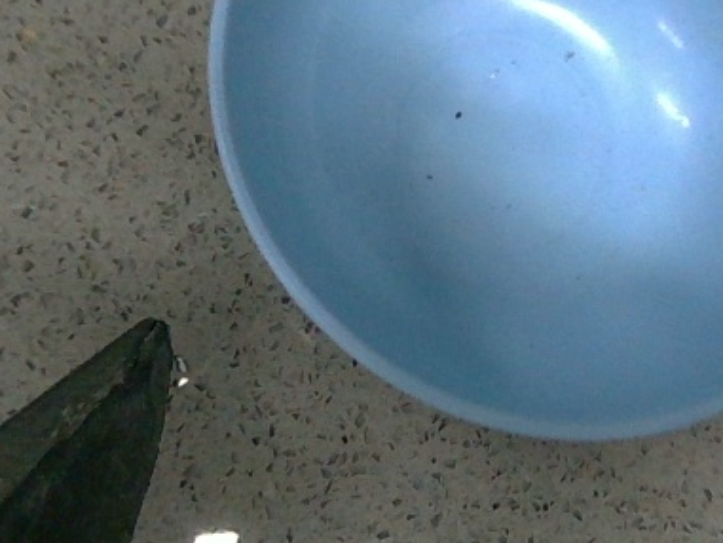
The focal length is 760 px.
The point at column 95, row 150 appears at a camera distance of 181 mm.
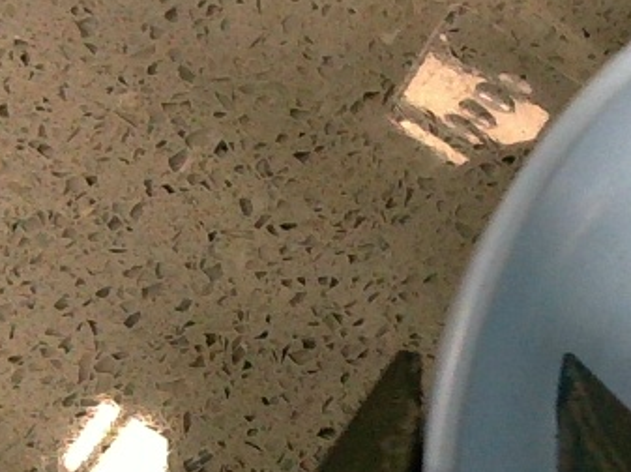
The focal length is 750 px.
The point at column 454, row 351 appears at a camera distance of 76 mm.
